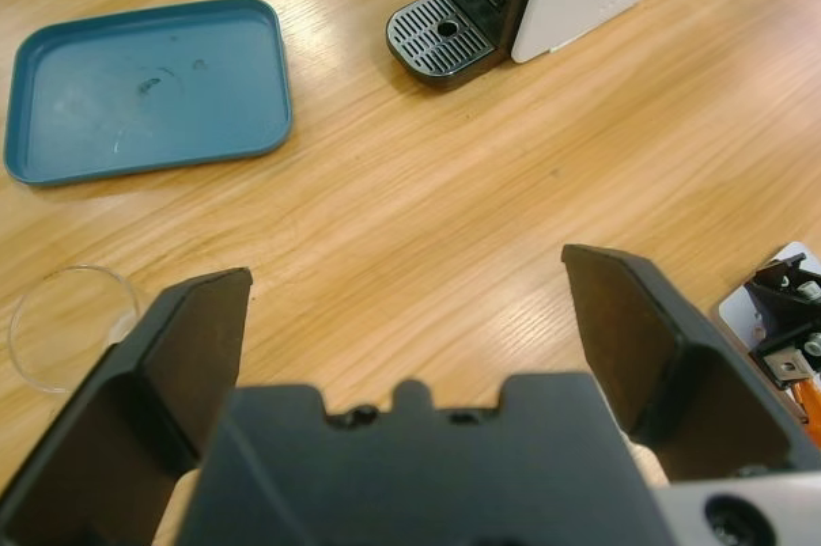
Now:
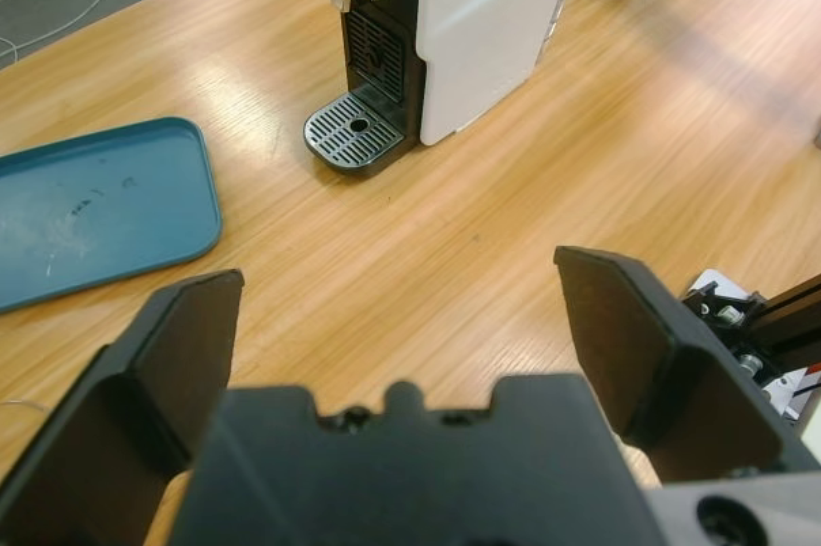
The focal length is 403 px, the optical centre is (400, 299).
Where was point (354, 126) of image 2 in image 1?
[441, 30]
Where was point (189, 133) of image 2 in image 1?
[264, 18]
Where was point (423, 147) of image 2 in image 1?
[512, 63]
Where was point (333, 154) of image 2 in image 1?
[416, 58]
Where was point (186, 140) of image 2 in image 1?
[261, 25]
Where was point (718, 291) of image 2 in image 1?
[802, 264]
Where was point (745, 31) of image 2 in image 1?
out of view
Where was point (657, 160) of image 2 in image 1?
[763, 117]
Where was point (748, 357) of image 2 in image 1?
[819, 336]
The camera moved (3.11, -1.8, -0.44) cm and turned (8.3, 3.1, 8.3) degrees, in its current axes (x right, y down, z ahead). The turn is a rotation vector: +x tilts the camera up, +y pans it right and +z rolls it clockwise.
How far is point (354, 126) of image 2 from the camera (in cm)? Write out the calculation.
Match in image 1: (441, 30)
Lens distortion: small
Corrected for the turn = (441, 30) rotated by (-8.3, -3.1, -8.3) degrees = (385, 106)
Disparity in x = 385 - 354 = 31 px
Pixels from centre = 385 - 400 = -15 px
Depth = (focal length * move right - pixels from centre * move ahead) / disparity = (403 * 3.11 - (-15) * (-0.44)) / 31 = (1253.33 - 6.6) / 31 = 1246.73 / 31 = 40.2 cm
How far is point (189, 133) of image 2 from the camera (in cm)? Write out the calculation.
Match in image 1: (264, 18)
Lens distortion: small
Corrected for the turn = (264, 18) rotated by (-8.3, -3.1, -8.3) degrees = (218, 114)
Disparity in x = 218 - 189 = 29 px
Pixels from centre = 218 - 400 = -182 px
Depth = (focal length * move right - pixels from centre * move ahead) / disparity = (403 * 3.11 - (-182) * (-0.44)) / 29 = (1253.33 - 80.08) / 29 = 1173.25 / 29 = 40.5 cm
